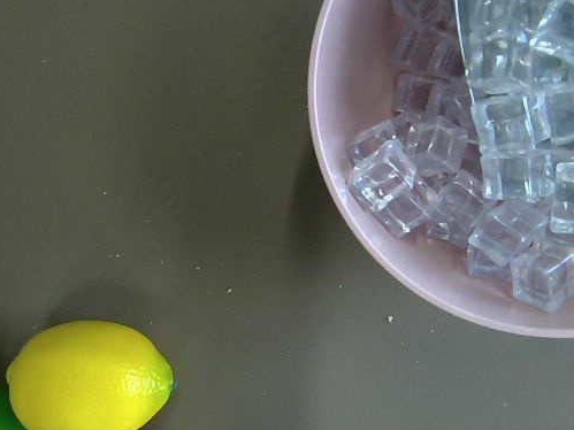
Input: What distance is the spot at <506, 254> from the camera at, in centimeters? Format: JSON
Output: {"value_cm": 23.7}
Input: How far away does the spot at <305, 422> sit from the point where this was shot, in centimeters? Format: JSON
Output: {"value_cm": 33.5}
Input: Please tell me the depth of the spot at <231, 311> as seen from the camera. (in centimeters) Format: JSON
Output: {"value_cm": 33.4}
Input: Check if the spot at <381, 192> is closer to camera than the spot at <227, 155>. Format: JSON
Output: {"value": true}
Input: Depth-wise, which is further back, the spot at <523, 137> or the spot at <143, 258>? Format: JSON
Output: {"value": "spot at <143, 258>"}
